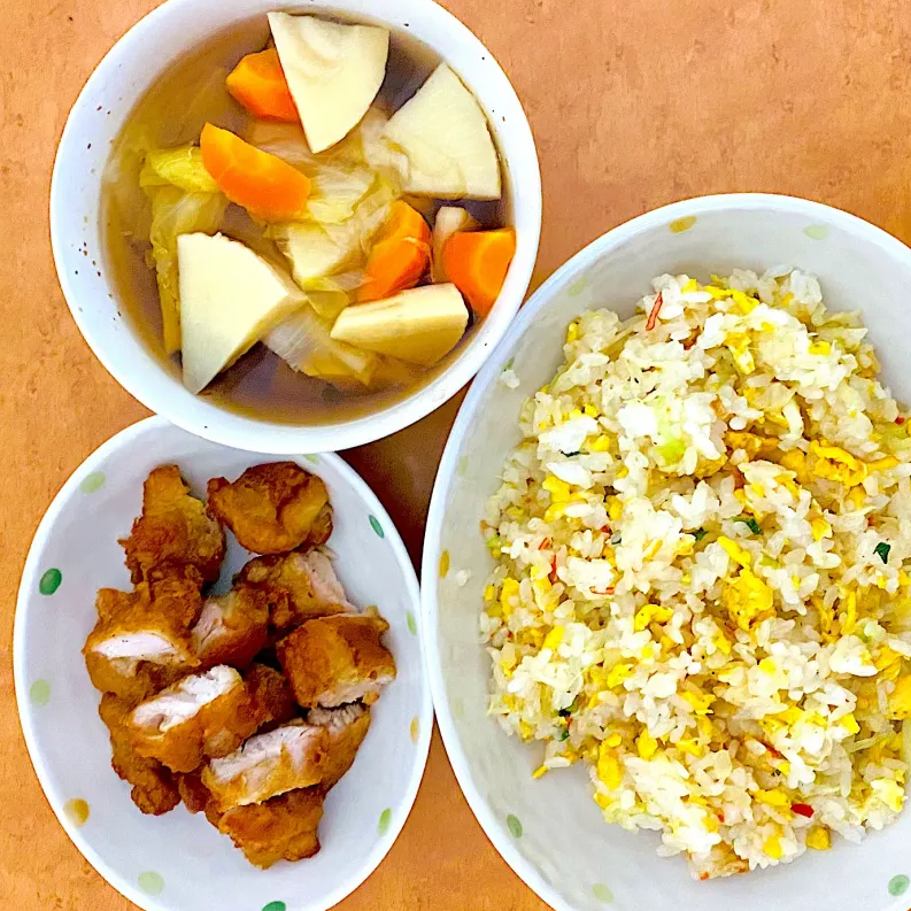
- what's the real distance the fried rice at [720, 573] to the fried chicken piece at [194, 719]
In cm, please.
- Just about 15.7 cm.
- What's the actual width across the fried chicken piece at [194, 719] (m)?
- About 0.024 m across.
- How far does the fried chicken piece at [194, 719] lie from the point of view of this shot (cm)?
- 45.7 cm from the camera.
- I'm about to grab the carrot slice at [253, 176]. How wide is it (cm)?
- It's about 1.6 cm across.
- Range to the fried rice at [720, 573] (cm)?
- Estimated at 43.6 cm.
